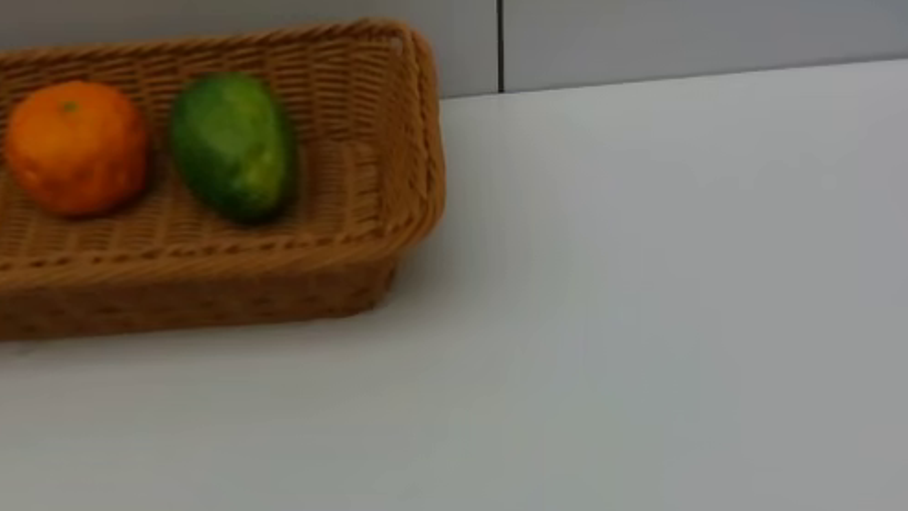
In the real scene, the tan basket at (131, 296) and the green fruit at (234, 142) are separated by 106mm, point to point.
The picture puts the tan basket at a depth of 502mm.
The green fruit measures 63mm across.
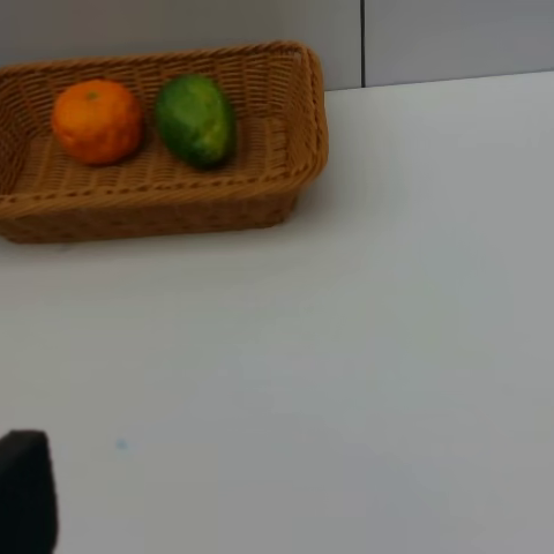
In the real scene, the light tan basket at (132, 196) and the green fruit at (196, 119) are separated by 115mm, point to point.
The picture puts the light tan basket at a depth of 472mm.
